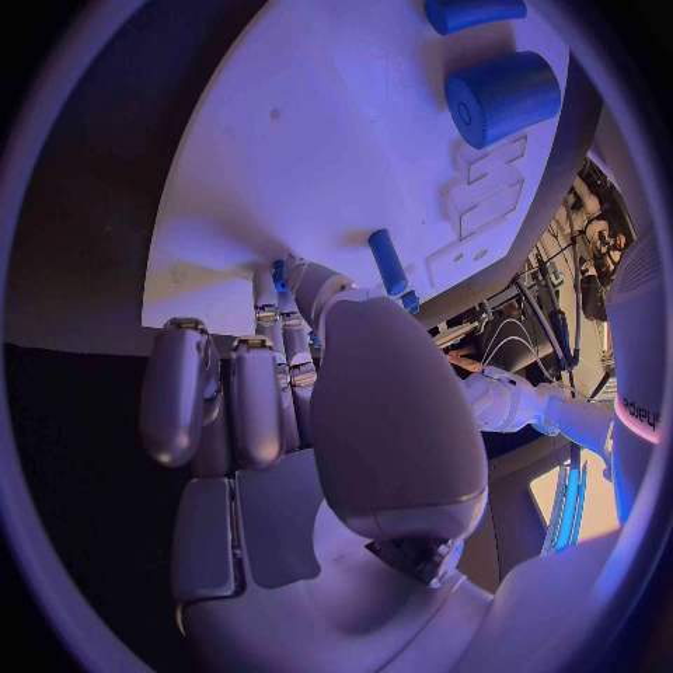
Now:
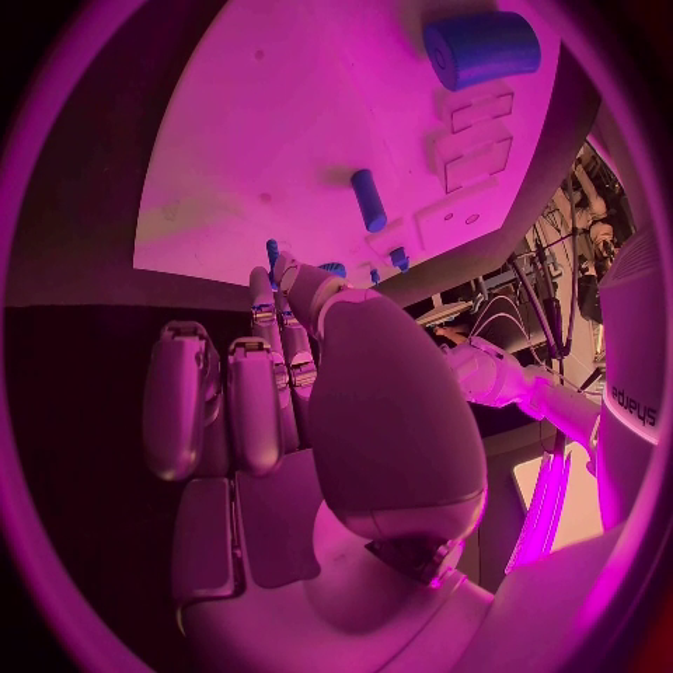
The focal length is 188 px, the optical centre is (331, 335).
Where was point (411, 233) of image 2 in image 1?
[422, 276]
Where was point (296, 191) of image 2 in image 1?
[311, 252]
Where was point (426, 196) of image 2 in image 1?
[438, 242]
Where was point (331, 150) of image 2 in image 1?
[348, 211]
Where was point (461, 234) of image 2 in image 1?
[469, 269]
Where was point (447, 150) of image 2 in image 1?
[462, 201]
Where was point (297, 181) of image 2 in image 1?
[313, 242]
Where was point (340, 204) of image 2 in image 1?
[354, 260]
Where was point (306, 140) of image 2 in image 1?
[323, 203]
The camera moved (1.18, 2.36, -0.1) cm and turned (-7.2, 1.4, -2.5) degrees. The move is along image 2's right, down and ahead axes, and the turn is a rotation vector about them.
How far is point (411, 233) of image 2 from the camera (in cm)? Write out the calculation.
Same point in image 1: (422, 276)
Lens distortion: too large to triangulate
Depth ≈ 22.7 cm
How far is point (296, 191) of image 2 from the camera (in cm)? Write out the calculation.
Same point in image 1: (311, 252)
Lens distortion: too large to triangulate
Depth ≈ 13.5 cm
